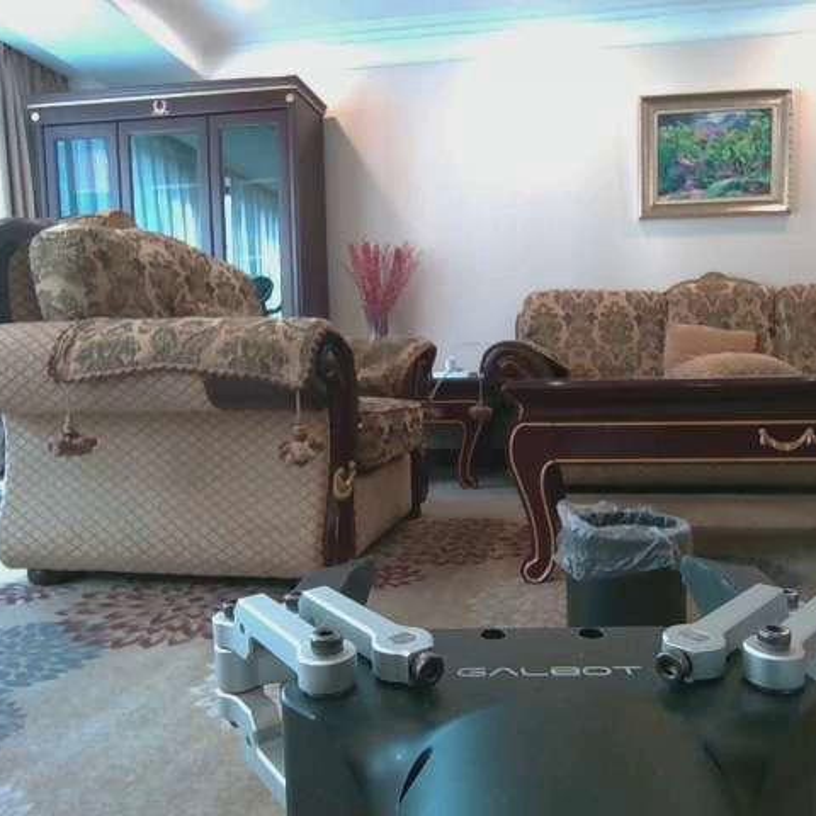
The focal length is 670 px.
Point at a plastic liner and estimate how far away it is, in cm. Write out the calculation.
Position in the image: (604, 539)
Endpoints: (558, 541), (689, 541)
Span in the image = 689 - 558 = 131 px
True span ≈ 22.7 cm
Distance from the camera = focal length × true span / span in the image = 670 × 22.7 / 131 = 116.1 cm
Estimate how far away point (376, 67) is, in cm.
386.2
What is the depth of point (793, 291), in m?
3.408
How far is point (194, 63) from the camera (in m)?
3.857
